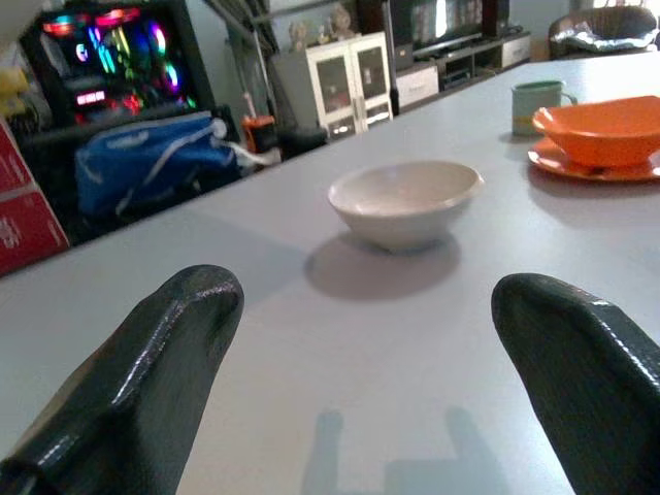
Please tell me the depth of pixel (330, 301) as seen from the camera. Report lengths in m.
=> 0.373 m, roughly.
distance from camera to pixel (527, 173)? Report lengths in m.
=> Looks like 0.547 m.
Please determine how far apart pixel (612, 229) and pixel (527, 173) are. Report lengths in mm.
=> They're about 171 mm apart.
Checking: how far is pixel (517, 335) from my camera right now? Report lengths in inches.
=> Estimated at 3.7 in.
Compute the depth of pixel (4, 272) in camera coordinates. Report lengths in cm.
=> That's 59.5 cm.
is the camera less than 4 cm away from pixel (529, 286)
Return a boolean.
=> false
